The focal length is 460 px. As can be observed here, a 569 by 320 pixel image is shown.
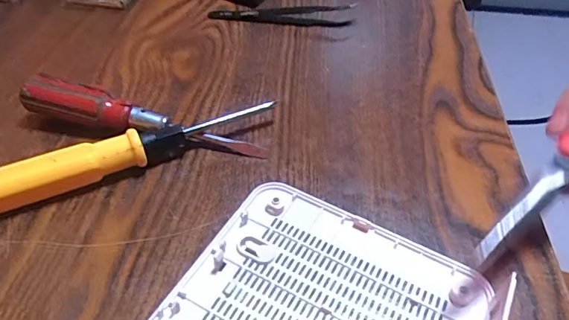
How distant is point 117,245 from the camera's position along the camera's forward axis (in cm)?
21.1

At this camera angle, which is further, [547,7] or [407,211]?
[547,7]

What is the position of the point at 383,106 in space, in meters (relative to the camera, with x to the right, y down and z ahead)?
(0.063, -0.034, 0.290)

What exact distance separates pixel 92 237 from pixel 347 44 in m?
0.22

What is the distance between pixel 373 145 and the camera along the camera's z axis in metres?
0.27

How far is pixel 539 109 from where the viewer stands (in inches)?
67.84

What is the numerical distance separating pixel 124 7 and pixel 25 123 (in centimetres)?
13.8

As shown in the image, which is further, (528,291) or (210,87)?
(210,87)

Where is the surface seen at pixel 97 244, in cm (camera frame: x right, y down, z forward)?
(-8.7, 3.9, 21.1)

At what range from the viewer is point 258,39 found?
33.2 cm

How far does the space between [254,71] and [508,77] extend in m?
1.72

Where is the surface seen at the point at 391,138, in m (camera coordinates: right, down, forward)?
(0.063, -0.013, 0.270)

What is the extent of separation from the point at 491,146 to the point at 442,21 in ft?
0.46

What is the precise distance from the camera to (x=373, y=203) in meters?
0.23

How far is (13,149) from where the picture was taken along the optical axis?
0.25 metres

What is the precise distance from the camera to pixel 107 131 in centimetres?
25.6

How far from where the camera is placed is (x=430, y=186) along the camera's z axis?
9.60 inches

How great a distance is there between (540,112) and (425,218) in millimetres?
1756

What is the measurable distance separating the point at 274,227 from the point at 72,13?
255 millimetres

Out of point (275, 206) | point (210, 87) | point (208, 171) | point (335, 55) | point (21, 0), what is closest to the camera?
point (275, 206)

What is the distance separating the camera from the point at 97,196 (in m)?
0.23

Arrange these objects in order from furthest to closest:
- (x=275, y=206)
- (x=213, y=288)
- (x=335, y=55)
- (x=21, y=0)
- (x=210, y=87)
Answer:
(x=21, y=0) → (x=335, y=55) → (x=210, y=87) → (x=275, y=206) → (x=213, y=288)

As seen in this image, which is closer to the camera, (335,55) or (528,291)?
(528,291)
